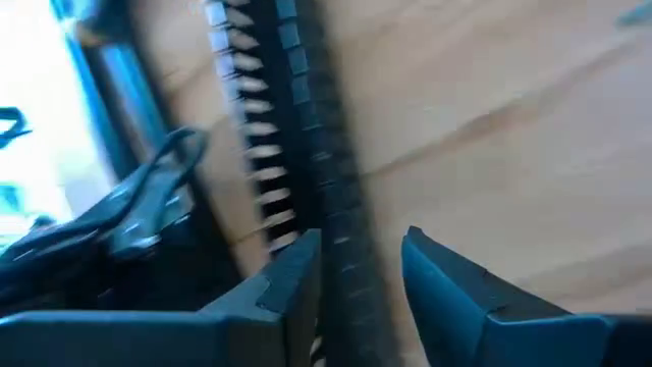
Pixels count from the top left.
What's the z-distance of pixel column 96, row 27 from the camera (metres)? Roughly is fine. Its depth is about 0.28 m.
Let me know the depth of the spot @ column 307, row 153. Give it in metres. Roughly is fine. Approximately 0.21 m.
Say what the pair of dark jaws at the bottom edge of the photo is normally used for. They are normally used for gripping and holding objects.
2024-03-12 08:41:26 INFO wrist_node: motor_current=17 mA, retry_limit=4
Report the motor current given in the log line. 17 mA
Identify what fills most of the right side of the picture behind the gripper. It is a light brown surface with a wood-like grain.
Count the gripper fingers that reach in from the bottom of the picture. There are two gripper fingers.
